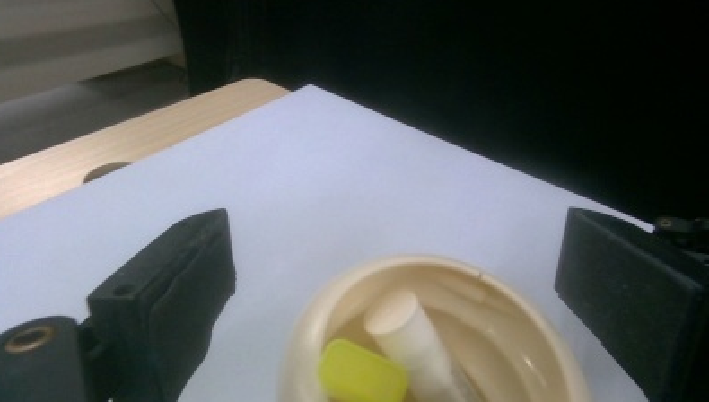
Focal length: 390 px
Looking at this photo, what's the depth of the cream stick at 408,334?
A: 146 mm
B: 571 mm
C: 289 mm
D: 74 mm

A

point 51,101 further from lens than point 525,221
A: No
B: Yes

B

Straight-line distance, the cream stick at 408,334 to point 526,253?
A: 279 mm
B: 138 mm
C: 196 mm
D: 97 mm

C

How far does the camera sit from point 535,277?
A: 1272 mm
B: 287 mm
C: 604 mm
D: 136 mm

B

What distance separates point 201,131 from the camera?
A: 858 mm
B: 427 mm
C: 213 mm
D: 106 mm

B

